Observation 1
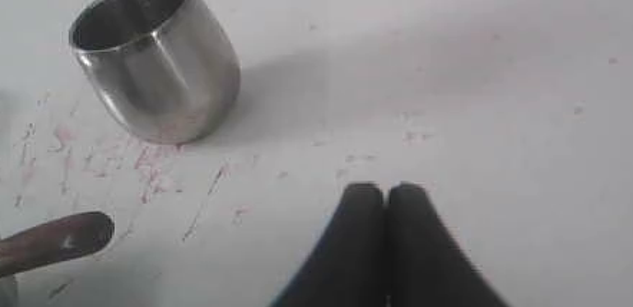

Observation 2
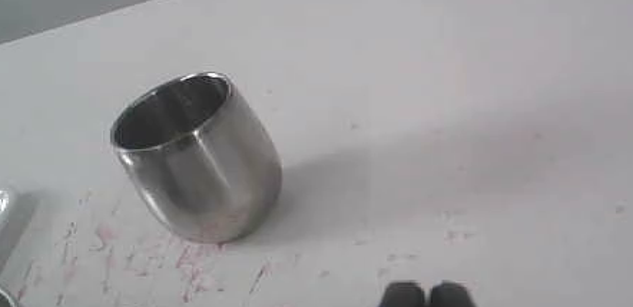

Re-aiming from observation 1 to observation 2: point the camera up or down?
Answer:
up
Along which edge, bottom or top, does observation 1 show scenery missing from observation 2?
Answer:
bottom
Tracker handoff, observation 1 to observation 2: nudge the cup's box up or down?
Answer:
down
